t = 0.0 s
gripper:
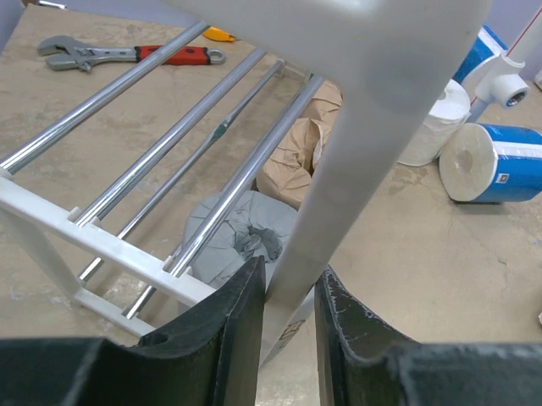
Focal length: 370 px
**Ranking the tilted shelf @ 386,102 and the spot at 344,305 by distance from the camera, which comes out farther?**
The spot at 344,305

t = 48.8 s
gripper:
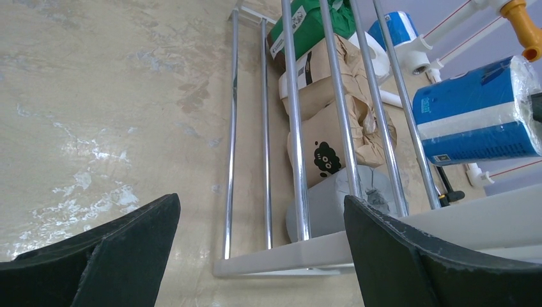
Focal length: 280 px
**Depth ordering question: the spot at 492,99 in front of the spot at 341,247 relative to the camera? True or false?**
False

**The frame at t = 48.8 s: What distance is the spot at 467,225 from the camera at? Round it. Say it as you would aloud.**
Ten centimetres

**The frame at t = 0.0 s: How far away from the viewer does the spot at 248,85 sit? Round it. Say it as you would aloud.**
Fifty-eight centimetres

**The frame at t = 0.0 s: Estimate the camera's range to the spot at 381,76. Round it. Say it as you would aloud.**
Seven centimetres

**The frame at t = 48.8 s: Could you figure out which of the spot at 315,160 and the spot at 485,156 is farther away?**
The spot at 315,160

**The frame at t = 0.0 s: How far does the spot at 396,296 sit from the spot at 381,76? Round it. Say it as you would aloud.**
Forty centimetres

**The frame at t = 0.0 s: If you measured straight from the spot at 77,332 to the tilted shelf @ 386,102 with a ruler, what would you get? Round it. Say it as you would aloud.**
Thirty-seven centimetres

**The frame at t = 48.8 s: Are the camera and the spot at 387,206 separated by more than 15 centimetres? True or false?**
True

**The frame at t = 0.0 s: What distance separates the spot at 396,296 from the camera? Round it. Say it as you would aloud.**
Forty-two centimetres

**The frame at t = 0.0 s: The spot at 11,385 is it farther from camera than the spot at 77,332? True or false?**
False

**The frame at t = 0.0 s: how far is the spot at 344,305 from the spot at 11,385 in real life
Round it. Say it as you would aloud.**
Seven centimetres

